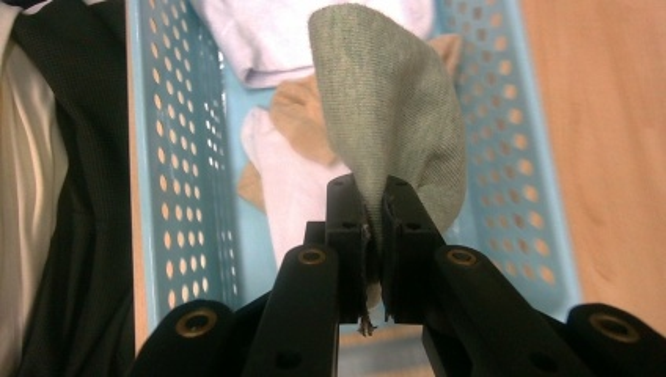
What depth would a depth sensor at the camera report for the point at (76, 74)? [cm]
25.7 centimetres
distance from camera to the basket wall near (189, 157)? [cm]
21.5 centimetres
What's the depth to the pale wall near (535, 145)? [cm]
This image doesn't seem to have a pale wall in it.
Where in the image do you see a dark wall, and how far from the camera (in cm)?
No dark wall in view, so I can't say.
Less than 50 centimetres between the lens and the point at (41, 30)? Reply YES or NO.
YES
